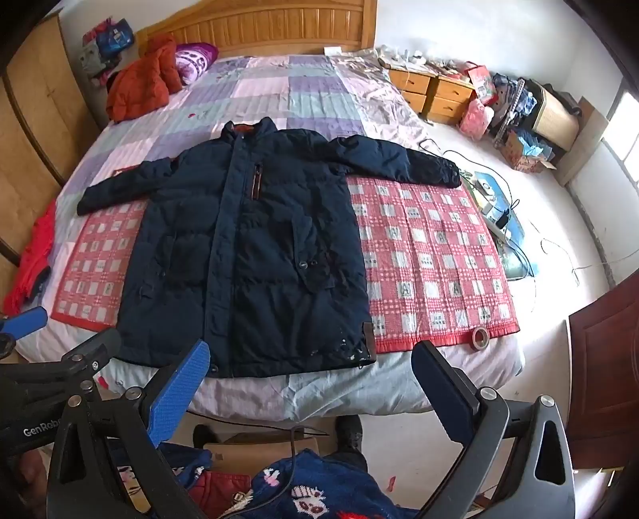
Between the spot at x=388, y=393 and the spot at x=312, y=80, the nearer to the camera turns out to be the spot at x=388, y=393.
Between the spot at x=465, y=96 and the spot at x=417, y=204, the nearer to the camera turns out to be the spot at x=417, y=204.
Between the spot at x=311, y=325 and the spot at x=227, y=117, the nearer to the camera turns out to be the spot at x=311, y=325.
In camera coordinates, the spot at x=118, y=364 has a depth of 40.1 centimeters.
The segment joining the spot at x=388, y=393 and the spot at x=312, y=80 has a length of 155.7 centimeters.
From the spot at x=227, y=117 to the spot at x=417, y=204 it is 91.8 centimeters.
